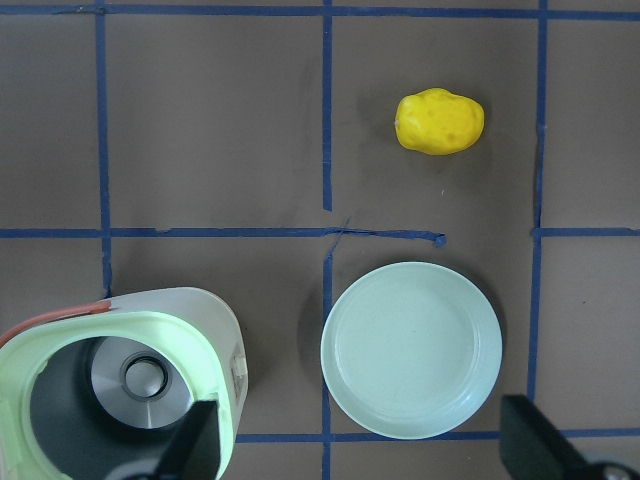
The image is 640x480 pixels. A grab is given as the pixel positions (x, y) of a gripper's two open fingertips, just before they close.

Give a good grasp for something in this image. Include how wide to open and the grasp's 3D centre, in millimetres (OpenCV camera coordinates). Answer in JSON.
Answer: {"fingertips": [[433, 164], [440, 83]], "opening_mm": 84, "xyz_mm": [120, -121, 488]}

